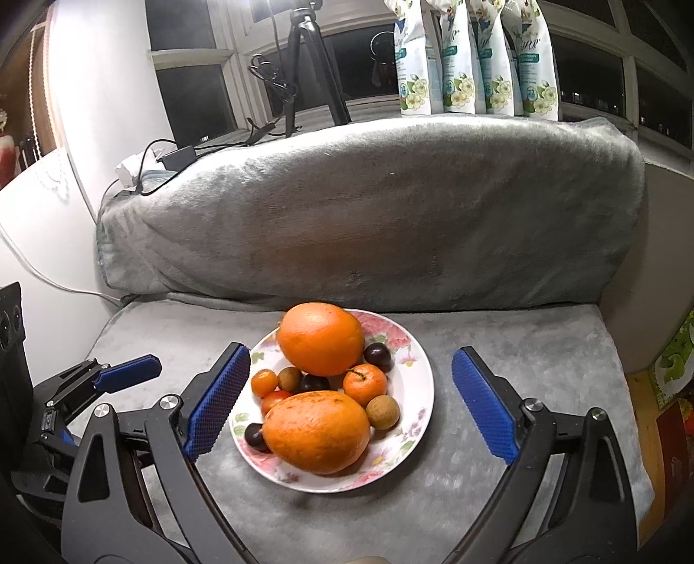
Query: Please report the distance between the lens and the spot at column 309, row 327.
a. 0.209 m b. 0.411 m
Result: a.
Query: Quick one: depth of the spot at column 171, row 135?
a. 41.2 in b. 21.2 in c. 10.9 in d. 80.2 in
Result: b.
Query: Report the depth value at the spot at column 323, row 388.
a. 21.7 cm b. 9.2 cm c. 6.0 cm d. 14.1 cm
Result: a.
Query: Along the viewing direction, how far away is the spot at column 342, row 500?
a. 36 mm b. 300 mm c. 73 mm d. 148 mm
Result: d.
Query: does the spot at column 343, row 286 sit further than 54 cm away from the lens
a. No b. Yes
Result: a.
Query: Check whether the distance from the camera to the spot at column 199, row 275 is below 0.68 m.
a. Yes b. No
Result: a.
